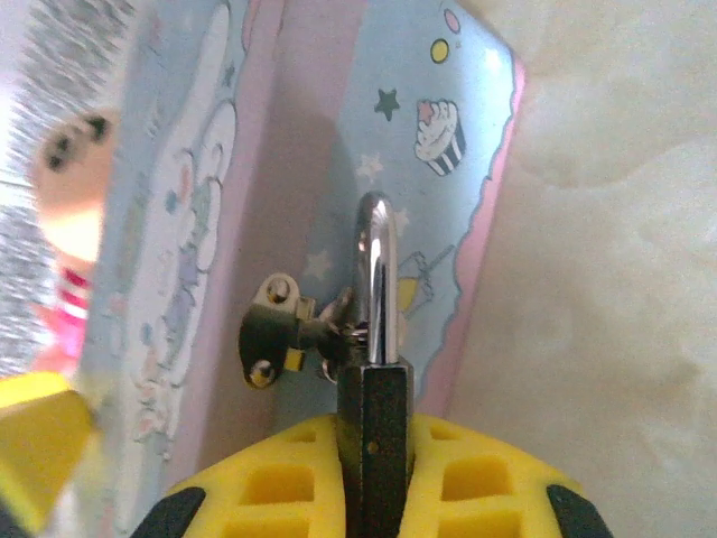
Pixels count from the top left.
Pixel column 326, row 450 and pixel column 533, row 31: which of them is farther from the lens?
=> pixel column 533, row 31
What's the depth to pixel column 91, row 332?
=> 152 millimetres
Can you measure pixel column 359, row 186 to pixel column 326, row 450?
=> 50 millimetres
